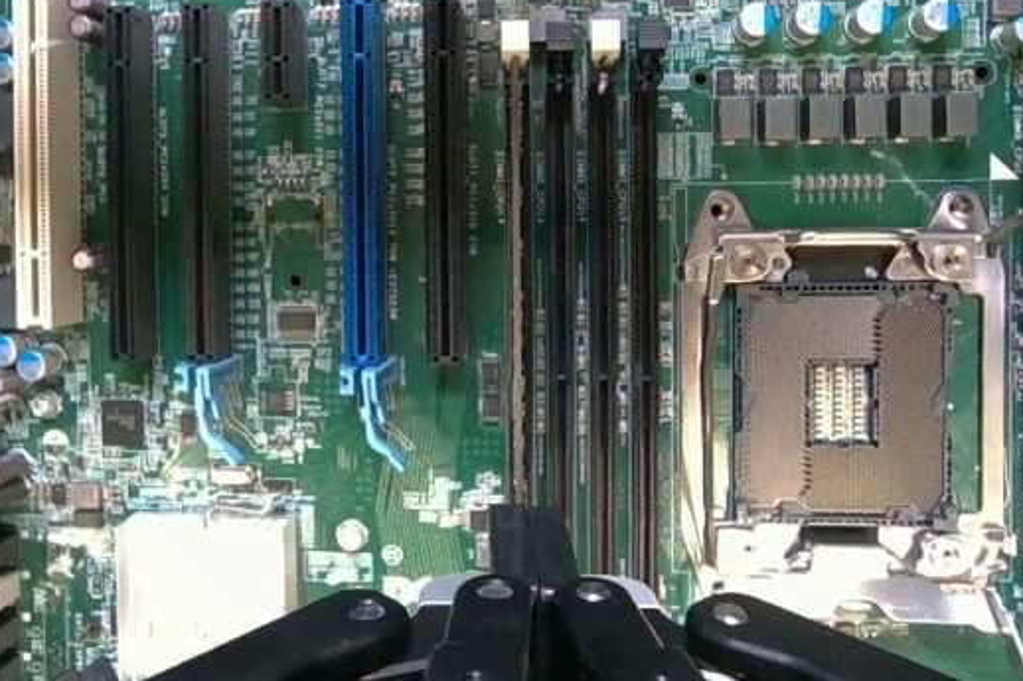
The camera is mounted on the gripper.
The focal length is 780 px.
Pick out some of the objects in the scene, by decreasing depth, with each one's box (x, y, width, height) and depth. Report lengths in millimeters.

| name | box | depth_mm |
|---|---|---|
| cylindrical capacitor | [16, 343, 51, 40] | 198 |
| black expansion slot | [182, 4, 51, 355] | 196 |
| black expansion slot | [105, 6, 53, 353] | 194 |
| cylindrical capacitor | [731, 2, 45, 45] | 182 |
| cylindrical capacitor | [784, 0, 47, 47] | 181 |
| cylindrical capacitor | [841, 0, 52, 45] | 180 |

